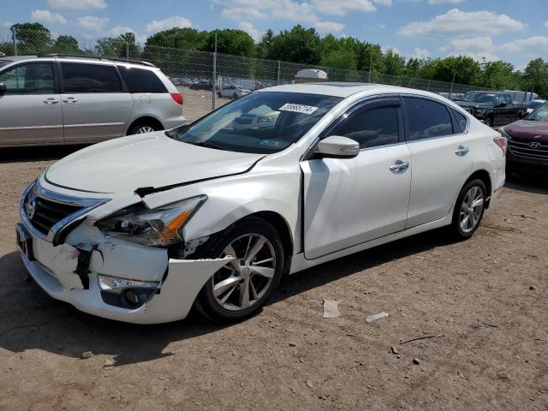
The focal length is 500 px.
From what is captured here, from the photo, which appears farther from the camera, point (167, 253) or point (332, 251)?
point (332, 251)

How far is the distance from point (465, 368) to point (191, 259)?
183 centimetres

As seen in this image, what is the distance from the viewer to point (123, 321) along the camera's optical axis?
3.04 metres

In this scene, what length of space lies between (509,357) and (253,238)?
185 centimetres

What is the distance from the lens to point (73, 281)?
3021 millimetres

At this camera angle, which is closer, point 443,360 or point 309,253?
point 443,360

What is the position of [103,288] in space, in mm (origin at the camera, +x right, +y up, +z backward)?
(-1014, -496, -2969)

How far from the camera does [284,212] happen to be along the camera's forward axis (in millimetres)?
3508

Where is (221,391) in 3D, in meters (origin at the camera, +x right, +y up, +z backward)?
(-0.29, -1.02, -2.74)

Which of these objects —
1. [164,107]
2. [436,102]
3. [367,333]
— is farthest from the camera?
[164,107]

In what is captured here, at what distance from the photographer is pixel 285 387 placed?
281cm

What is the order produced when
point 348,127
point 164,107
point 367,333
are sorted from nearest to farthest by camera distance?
1. point 367,333
2. point 348,127
3. point 164,107

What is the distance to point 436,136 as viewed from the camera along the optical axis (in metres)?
4.91

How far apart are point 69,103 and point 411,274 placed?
635cm

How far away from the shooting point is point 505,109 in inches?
834

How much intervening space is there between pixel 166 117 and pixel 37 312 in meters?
6.29

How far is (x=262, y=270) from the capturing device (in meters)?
3.47

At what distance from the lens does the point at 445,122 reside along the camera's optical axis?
5133mm

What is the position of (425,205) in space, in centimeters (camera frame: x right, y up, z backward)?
(145, 0, -477)

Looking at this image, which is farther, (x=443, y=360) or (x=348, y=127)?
(x=348, y=127)

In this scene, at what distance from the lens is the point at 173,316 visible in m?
3.06

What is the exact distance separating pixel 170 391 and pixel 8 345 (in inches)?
43.3

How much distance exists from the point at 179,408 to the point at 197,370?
0.34 meters
